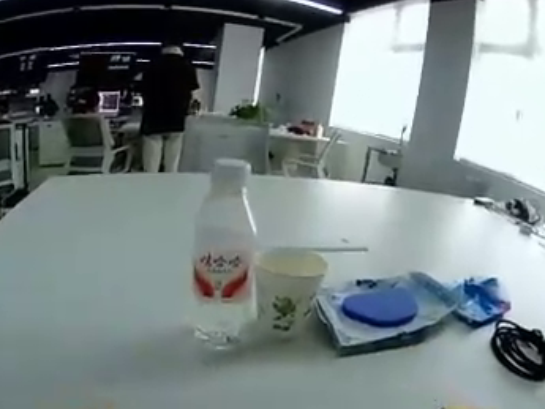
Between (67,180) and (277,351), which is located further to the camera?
(67,180)

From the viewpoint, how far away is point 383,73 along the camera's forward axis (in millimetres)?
3716

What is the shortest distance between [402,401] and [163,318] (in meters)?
0.261

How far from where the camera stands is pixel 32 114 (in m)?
2.661

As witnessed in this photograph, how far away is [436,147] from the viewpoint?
2.823 meters

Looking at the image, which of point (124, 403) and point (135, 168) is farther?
point (135, 168)

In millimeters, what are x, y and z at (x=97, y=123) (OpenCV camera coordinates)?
(-1393, -706, 2384)

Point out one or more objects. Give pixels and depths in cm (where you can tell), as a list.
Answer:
- coiled black cable (522, 349)
- blue disc (381, 311): 37.2 cm
- blue packet (482, 299): 44.1 cm
- paper cup (291, 294): 30.4 cm
- water bottle (221, 255)

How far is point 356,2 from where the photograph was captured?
397.5 cm

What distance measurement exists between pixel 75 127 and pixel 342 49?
12.151 ft

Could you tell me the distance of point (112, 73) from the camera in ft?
9.737

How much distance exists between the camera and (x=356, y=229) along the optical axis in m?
0.715

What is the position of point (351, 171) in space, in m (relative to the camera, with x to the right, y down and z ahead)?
(0.929, -0.412, 3.895)

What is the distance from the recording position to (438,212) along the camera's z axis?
103.8cm

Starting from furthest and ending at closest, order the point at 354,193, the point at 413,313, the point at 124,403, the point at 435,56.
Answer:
the point at 435,56 → the point at 354,193 → the point at 413,313 → the point at 124,403

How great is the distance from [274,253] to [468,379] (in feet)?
0.845

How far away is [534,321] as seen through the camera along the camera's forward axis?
410 mm

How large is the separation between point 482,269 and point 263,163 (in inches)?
51.36
